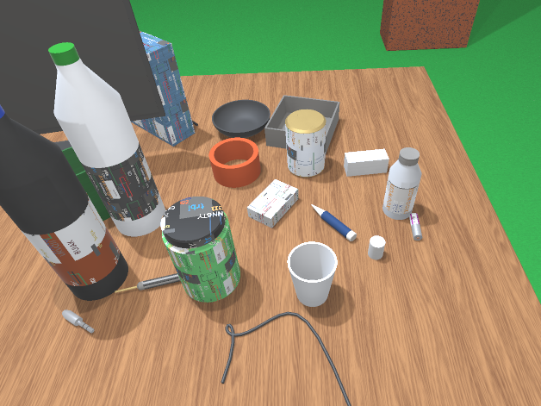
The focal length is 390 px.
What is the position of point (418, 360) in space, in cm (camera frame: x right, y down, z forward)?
(19.2, 20.5, 49.9)

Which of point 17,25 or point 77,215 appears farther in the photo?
point 17,25

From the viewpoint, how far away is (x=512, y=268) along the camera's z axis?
22.92 inches

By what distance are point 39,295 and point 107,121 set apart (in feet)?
0.98

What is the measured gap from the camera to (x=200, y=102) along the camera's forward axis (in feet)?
3.24

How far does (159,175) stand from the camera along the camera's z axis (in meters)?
0.80

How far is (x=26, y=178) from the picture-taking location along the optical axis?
1.455 ft

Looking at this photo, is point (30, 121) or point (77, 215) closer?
point (77, 215)

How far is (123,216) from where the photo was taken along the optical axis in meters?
0.66

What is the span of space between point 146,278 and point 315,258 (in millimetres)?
269

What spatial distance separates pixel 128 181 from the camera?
611 mm

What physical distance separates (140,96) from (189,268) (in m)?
0.39

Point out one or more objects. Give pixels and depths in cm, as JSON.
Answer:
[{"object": "cap", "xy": [376, 247], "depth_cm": 59.4}, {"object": "plug", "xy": [76, 320], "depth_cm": 57.1}, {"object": "bottle", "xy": [46, 202], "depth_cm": 46.9}, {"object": "jar", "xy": [202, 247], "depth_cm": 49.8}]

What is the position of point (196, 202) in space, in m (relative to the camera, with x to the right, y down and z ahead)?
(-0.098, -0.001, 0.533)

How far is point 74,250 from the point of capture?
0.53 metres

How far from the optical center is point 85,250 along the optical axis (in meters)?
0.54

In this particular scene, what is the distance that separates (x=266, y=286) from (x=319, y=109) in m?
0.46
